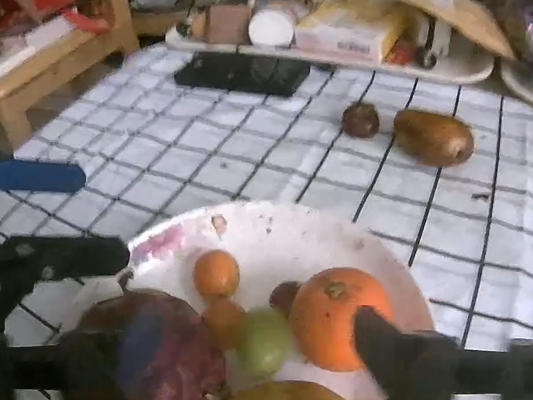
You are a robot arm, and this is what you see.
Which horizontal direction does the purple-red fruit at 172,361 take toward the white plate at 282,227 in this image, right or left?
a. right b. left
=> a.
Is the white plate at 282,227 down or up from the purple-red fruit at 172,361 as it appears in the image?
a. down b. up
=> b.
Seen from the wrist camera, is moving the purple-red fruit at 172,361 toward the small dark round fruit at 360,120 a move to the right or to the left?
a. right b. left
=> a.
Is the gripper opening of 70 mm wide enough to fit around the small dark round fruit at 360,120?
a. Yes b. No
=> a.
From the purple-red fruit at 172,361, in which camera directions and by how much does the brown oblong fruit at 434,137 lie? Left/right, up/down, forward/back please.
a. left by 168 mm, up by 115 mm, forward by 147 mm b. left by 168 mm, down by 115 mm, forward by 147 mm c. right by 168 mm, down by 115 mm, forward by 147 mm d. right by 168 mm, up by 115 mm, forward by 147 mm
=> d.
To get to the green fruit at 265,340 in this view, which way must the small dark round fruit at 360,120 slide, left or right?
a. right b. left
=> b.
